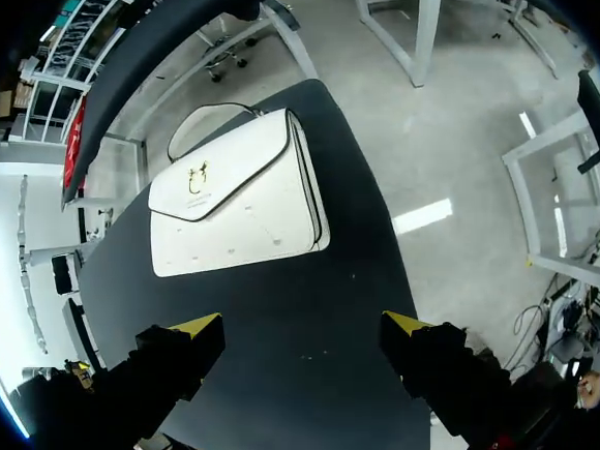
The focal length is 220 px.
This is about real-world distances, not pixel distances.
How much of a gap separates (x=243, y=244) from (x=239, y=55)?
1.60 metres

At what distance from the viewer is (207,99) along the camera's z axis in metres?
1.22

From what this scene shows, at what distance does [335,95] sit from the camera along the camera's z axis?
3.069 ft

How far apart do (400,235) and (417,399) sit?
0.74 meters

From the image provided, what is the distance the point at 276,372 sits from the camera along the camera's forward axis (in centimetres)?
23.3

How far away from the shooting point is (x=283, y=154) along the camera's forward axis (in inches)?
6.49

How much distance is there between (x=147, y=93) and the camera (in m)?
1.54

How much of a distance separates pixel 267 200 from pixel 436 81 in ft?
3.81

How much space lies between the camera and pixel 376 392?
0.19m

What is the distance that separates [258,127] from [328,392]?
301mm

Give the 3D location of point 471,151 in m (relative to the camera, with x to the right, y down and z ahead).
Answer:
(0.770, -0.343, 0.723)

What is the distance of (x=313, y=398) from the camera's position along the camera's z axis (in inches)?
8.52

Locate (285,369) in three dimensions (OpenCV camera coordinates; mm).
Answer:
(-19, 180, 230)

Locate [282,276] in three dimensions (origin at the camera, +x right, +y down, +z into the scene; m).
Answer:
(-0.018, 0.055, 0.230)

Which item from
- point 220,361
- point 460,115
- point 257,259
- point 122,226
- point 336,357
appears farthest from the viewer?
point 460,115

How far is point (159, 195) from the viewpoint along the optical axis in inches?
8.25

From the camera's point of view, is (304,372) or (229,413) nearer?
(304,372)

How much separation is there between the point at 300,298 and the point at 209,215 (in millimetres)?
125

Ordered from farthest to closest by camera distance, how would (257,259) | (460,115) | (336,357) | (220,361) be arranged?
(460,115)
(220,361)
(336,357)
(257,259)

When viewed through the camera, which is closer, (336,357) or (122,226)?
(336,357)

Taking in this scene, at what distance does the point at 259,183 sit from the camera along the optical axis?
171 millimetres

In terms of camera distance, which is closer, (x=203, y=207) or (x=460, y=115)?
(x=203, y=207)

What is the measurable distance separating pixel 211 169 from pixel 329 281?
15.7cm
